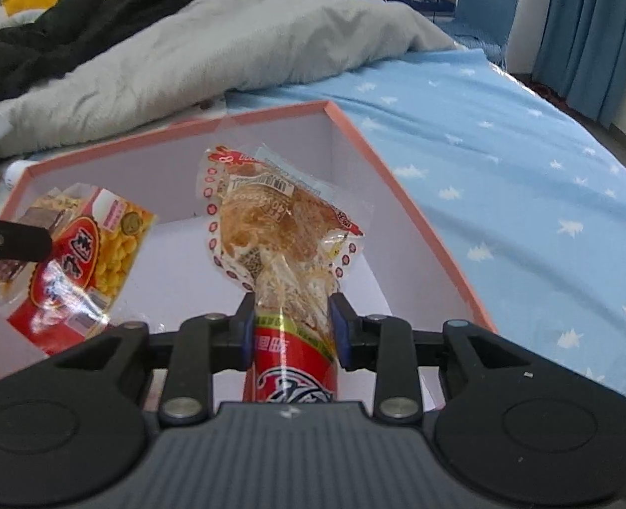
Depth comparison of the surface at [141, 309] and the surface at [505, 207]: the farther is the surface at [505, 207].
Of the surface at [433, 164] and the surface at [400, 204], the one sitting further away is the surface at [433, 164].
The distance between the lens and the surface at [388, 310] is thirty-two centimetres.
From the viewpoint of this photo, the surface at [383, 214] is twenty-nine centimetres away.
